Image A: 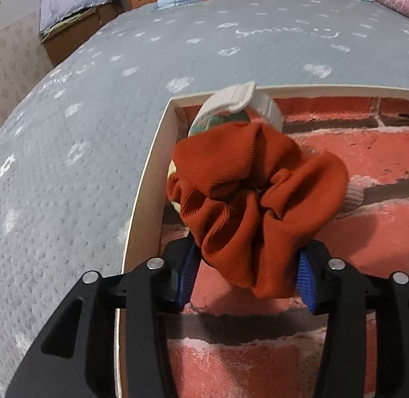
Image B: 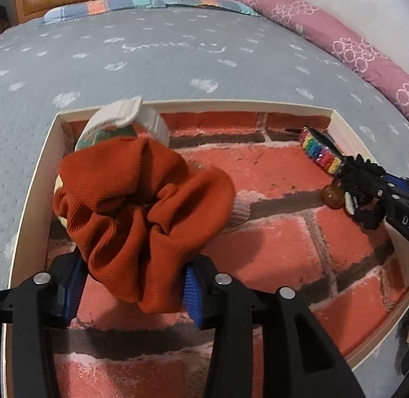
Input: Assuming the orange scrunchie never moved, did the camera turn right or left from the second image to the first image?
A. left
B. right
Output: A. left
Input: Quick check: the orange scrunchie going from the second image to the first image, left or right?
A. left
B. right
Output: B. right
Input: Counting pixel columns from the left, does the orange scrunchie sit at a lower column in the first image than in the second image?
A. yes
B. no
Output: B. no
